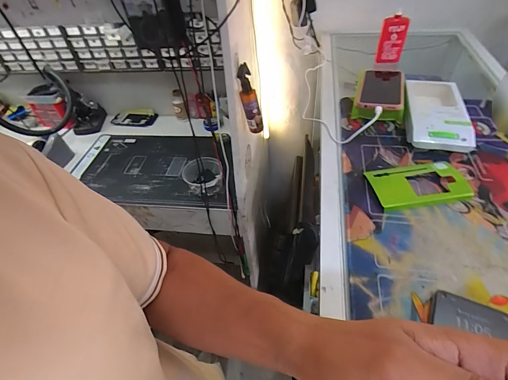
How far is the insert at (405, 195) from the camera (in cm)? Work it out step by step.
Opposite edges: (373, 191), (465, 179)
Physical span ≈ 13.8 cm
Span in pixels = sqrt((465 - 373)^2 + (191 - 179)^2) = 93 px
Focal length ≈ 300 px
Distance from the camera = focal length * physical span / span in pixels = 300 * 13.8 / 93 = 44.5 cm
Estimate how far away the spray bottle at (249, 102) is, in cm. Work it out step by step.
Opposite edges: (240, 63), (257, 133)
Physical span ≈ 16.6 cm
Span in pixels = sqrt((257 - 240)^2 + (133 - 63)^2) = 72 px
Distance from the camera = focal length * physical span / span in pixels = 300 * 16.6 / 72 = 69.2 cm
